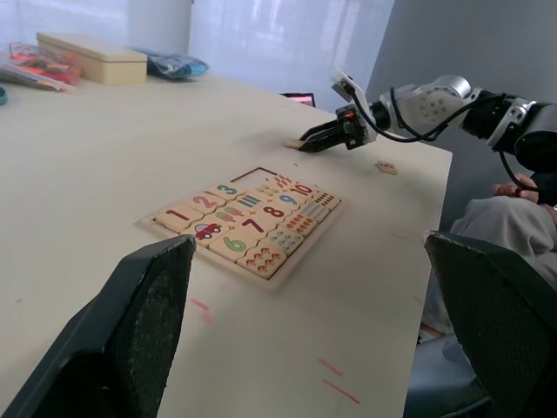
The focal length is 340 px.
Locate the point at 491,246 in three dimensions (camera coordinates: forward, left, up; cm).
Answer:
(8.3, -5.2, -0.9)

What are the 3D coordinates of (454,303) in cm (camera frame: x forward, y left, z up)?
(8.6, -4.4, -2.4)

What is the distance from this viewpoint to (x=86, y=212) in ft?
0.925

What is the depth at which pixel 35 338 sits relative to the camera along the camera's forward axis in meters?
0.177

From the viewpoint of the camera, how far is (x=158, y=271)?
0.073 metres

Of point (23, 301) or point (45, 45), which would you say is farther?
point (45, 45)

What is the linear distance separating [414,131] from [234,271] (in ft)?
1.215

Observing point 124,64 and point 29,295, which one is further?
point 124,64

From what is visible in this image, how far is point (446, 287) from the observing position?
0.090m

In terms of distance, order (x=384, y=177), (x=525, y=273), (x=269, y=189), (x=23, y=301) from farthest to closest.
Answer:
(x=384, y=177) → (x=269, y=189) → (x=23, y=301) → (x=525, y=273)

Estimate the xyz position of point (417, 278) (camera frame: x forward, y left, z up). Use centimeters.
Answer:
(30.6, -12.4, -6.2)

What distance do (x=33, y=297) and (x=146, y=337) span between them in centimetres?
17.8

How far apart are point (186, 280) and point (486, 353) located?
73 millimetres

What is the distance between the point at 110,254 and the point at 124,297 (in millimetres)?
204

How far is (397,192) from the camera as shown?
18.57 inches

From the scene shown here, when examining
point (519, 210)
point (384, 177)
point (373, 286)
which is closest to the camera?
point (373, 286)

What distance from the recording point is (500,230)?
0.874 m

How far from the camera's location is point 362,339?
22.8 centimetres

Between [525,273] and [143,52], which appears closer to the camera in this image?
[525,273]

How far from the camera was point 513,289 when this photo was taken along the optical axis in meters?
0.067

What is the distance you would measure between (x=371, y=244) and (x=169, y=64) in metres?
0.609

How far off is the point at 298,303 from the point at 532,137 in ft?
1.175

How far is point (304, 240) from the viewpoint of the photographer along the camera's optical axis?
0.314 meters
